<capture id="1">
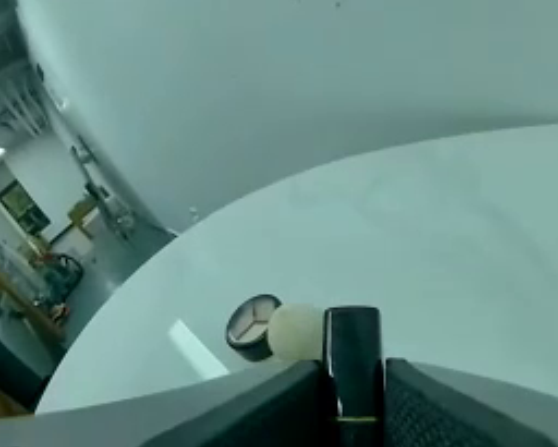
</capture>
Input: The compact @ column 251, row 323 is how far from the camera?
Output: 24.4 centimetres.
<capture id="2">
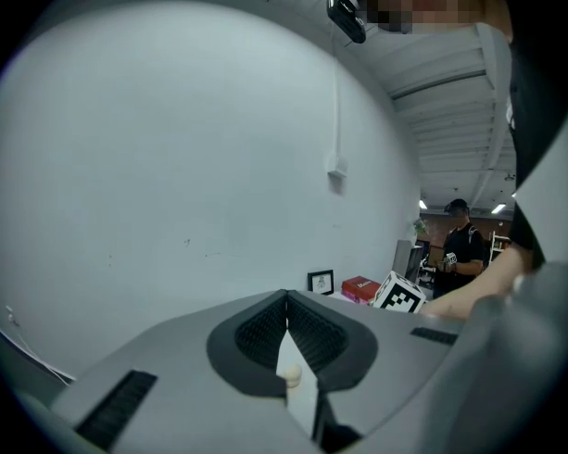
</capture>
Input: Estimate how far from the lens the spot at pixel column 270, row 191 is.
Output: 45.0 centimetres.
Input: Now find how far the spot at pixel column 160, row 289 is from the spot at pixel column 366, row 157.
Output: 111.0 centimetres.
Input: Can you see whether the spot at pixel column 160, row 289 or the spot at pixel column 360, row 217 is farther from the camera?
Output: The spot at pixel column 360, row 217.
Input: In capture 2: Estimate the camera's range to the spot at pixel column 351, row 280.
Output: 63.3 centimetres.
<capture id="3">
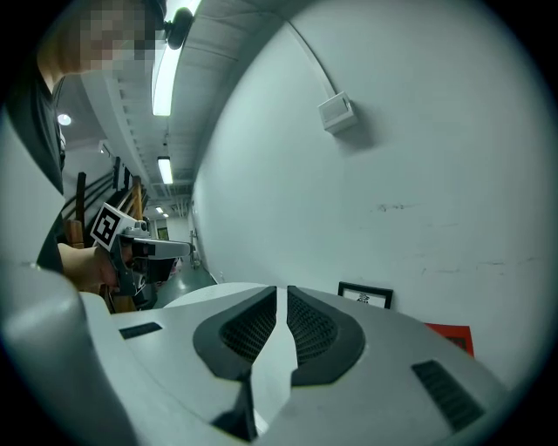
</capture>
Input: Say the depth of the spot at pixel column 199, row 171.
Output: 204.4 centimetres.
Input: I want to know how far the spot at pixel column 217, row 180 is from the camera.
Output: 120.7 centimetres.
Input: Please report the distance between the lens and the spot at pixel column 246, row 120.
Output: 66.5 centimetres.
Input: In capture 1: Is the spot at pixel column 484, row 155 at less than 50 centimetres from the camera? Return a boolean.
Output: True
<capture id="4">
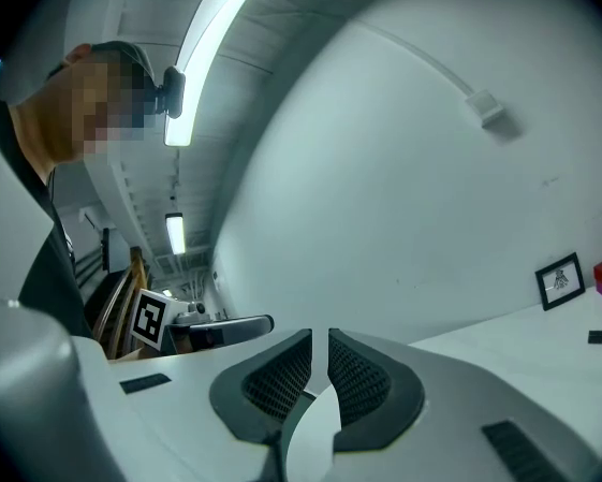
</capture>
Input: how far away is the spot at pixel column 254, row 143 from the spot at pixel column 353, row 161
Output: 94.1 centimetres.
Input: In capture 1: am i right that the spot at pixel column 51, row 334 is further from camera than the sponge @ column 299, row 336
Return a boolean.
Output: True
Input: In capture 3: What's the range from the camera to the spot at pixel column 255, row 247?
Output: 76.7 centimetres.
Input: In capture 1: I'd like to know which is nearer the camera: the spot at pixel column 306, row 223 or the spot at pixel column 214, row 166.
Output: The spot at pixel column 306, row 223.
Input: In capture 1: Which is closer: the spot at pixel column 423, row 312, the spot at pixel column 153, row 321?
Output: The spot at pixel column 423, row 312.
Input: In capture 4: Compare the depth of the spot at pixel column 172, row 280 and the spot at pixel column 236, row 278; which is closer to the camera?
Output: The spot at pixel column 236, row 278.
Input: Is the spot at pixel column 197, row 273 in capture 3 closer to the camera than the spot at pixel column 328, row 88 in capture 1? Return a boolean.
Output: False
